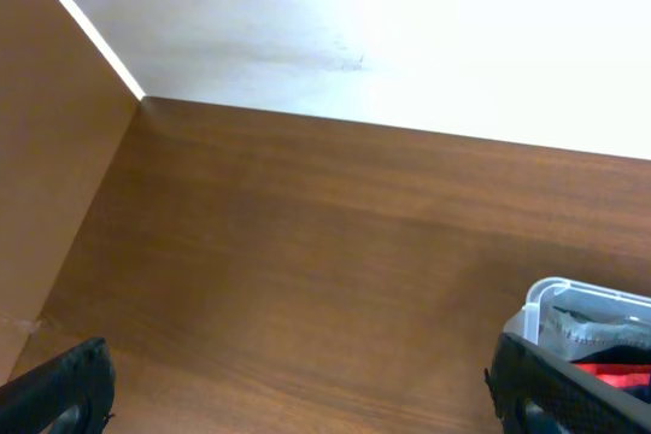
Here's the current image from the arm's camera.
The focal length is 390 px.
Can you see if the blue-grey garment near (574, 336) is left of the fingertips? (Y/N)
N
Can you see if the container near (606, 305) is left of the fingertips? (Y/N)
N
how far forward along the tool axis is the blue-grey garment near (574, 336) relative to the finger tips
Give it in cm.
The blue-grey garment near (574, 336): 22.3 centimeters.
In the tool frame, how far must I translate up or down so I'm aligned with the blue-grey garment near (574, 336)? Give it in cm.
Move the gripper 20.2 centimeters down.
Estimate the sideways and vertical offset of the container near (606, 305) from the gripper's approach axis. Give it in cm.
You'd move 29.2 centimeters right and 17.1 centimeters down.
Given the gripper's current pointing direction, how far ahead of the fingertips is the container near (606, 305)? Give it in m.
0.232 meters in the pointing direction.
